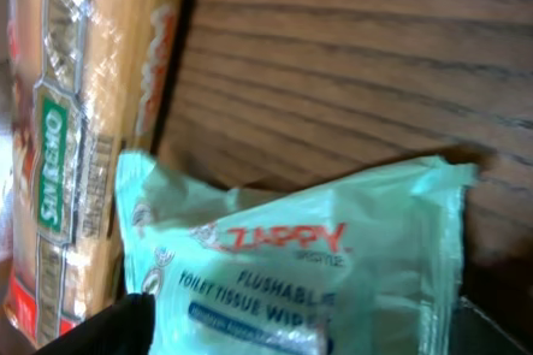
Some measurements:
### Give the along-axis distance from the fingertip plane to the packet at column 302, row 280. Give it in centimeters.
1.3

